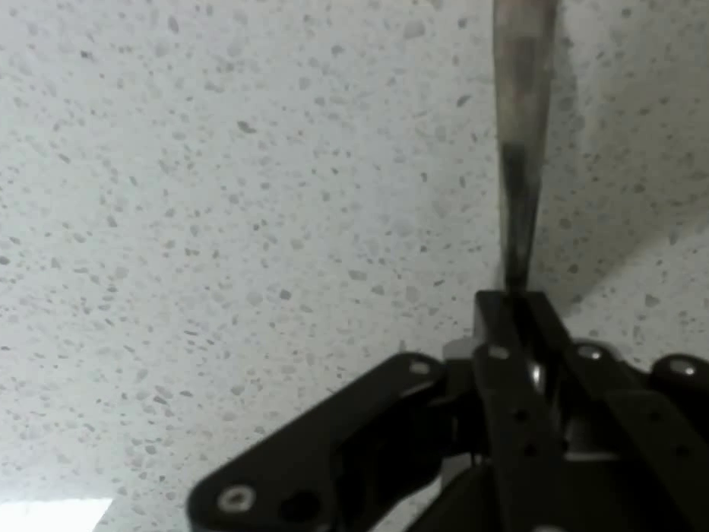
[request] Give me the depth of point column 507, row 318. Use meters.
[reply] roughly 0.144 m
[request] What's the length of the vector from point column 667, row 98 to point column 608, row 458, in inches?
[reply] roughly 4.3 in
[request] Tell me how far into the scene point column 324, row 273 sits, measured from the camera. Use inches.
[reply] roughly 6.8 in
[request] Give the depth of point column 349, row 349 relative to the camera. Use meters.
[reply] roughly 0.180 m
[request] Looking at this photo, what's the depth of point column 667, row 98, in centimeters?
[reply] roughly 15.1 cm
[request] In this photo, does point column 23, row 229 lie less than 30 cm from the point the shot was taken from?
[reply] yes
